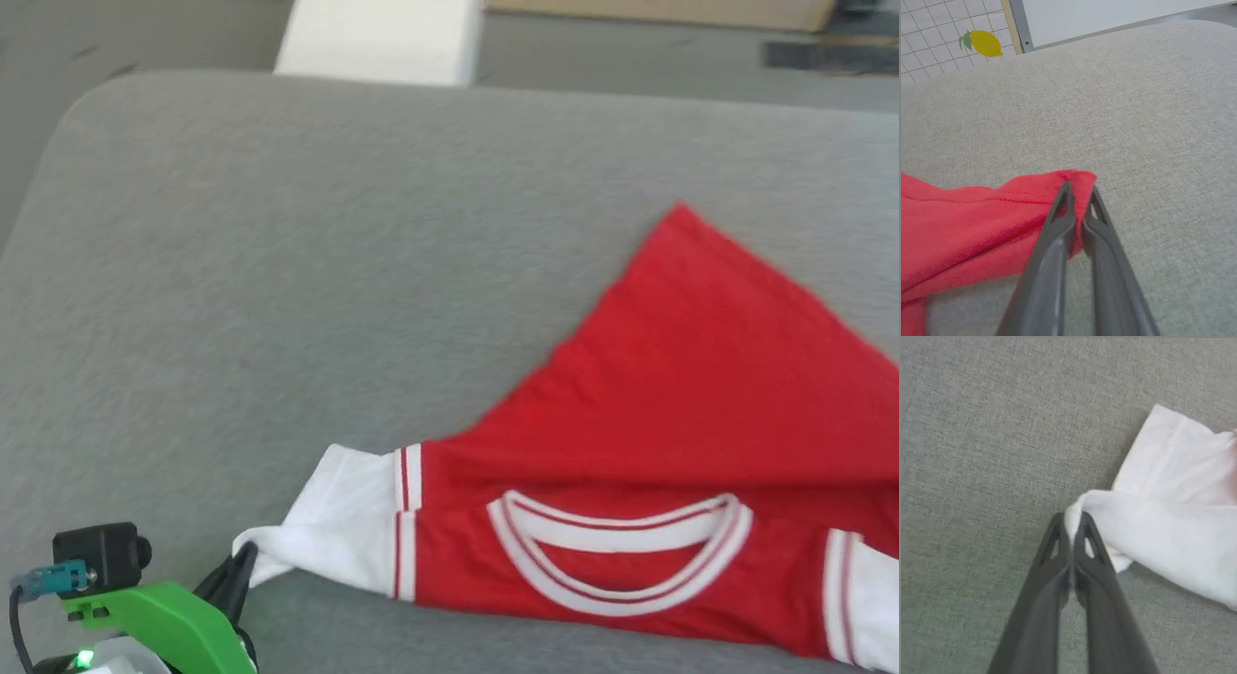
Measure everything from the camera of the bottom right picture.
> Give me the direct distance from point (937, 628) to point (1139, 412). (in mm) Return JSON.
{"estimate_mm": 150}
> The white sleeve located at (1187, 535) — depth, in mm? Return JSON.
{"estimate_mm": 147}
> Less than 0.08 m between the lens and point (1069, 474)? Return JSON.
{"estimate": false}
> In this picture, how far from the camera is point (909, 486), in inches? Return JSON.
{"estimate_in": 4.9}
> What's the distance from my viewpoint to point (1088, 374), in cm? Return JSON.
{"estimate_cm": 16.0}
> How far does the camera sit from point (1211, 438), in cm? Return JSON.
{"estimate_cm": 17.3}
